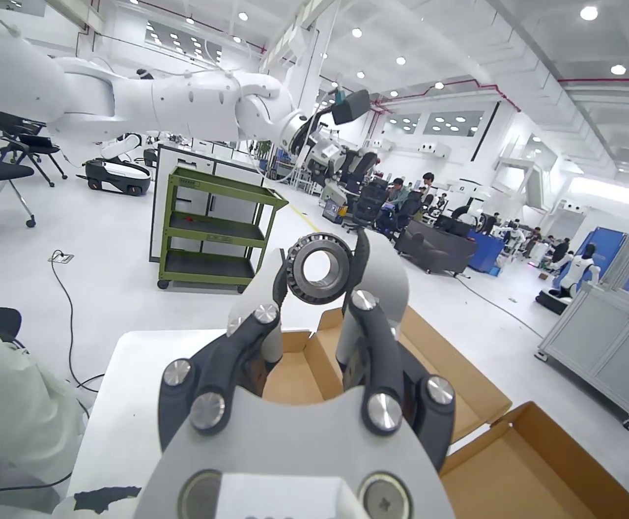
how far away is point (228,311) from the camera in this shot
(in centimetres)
About 150.1 cm.
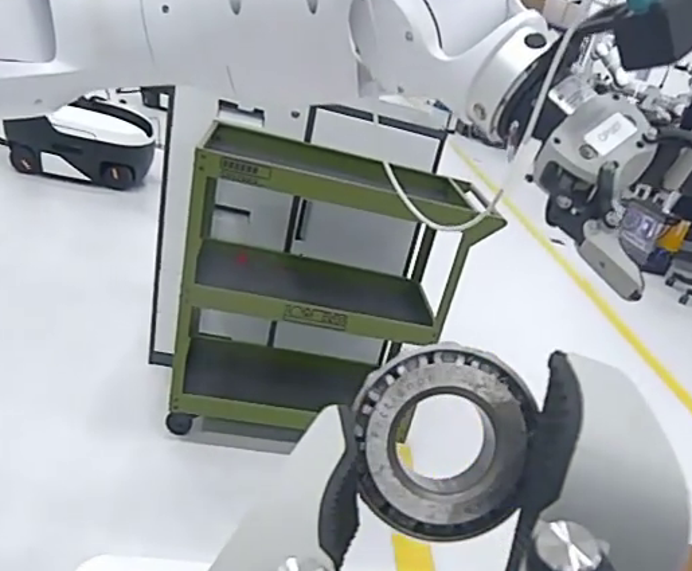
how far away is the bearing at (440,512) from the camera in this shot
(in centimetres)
About 12.2 cm.
